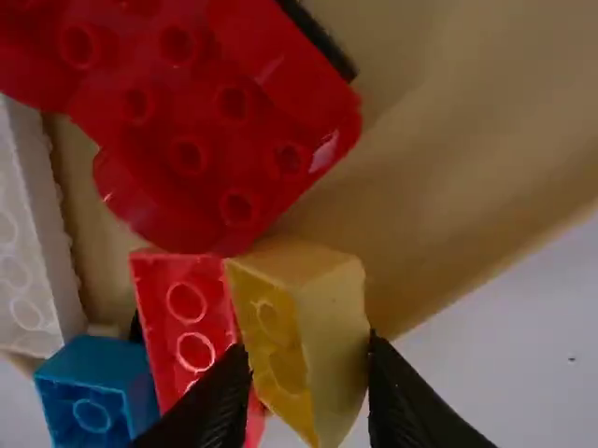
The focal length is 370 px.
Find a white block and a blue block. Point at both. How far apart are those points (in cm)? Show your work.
White block: pixel (28, 271), depth ~ 11.4 cm
Blue block: pixel (93, 384), depth ~ 10.4 cm
Gap in the image plane ~ 4.1 cm
Depth gap = 11.4 - 10.4 = 1.0 cm
Distance = sqrt(gap in the image plane**2 + depth gap**2) = sqrt(4.1**2 + 1.0**2) = 4.2 cm
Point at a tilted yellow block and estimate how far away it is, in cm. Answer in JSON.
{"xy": [336, 336], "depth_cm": 8.3}
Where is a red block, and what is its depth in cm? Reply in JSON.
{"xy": [186, 326], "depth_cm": 10.0}
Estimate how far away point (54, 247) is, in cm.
11.4
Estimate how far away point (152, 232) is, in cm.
8.0
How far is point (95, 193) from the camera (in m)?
0.12
